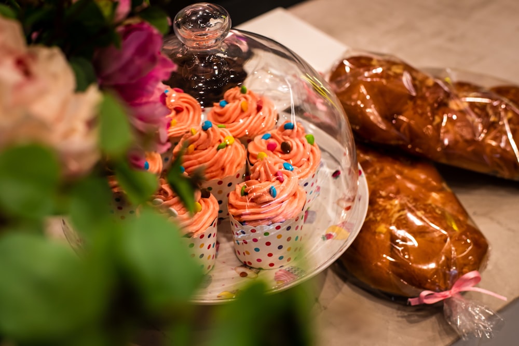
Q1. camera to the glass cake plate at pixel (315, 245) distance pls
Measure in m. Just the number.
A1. 0.714

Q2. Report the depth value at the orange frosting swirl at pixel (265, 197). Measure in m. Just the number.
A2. 0.691

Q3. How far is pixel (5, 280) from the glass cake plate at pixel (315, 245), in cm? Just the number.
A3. 40.6

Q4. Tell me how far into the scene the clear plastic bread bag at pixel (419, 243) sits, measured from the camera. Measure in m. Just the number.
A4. 0.710

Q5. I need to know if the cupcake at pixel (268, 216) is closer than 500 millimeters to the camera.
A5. No

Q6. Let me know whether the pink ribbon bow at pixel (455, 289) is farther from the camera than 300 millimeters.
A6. Yes

